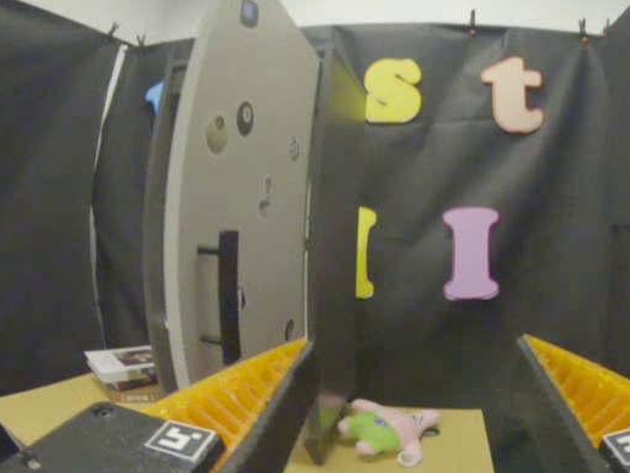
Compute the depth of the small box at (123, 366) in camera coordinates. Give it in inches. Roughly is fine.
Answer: Its depth is about 40in.
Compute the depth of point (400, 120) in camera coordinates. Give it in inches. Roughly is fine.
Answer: Its depth is about 49in.
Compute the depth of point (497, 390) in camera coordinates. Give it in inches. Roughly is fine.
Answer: Its depth is about 44in.
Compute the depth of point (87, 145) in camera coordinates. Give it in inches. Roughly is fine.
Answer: Its depth is about 56in.
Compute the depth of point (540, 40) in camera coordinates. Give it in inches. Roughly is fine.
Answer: Its depth is about 43in.
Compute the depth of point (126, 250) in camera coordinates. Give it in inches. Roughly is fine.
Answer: Its depth is about 58in.
